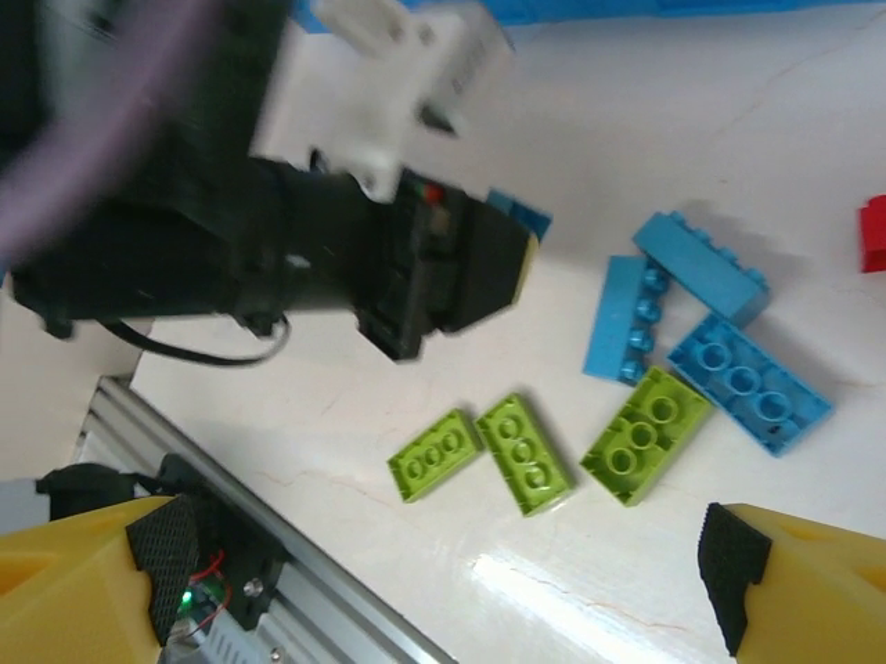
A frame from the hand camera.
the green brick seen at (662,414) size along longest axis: 6.3 cm
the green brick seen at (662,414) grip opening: 3.3 cm
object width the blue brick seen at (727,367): 3.1 cm
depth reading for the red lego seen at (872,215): 21.8 cm
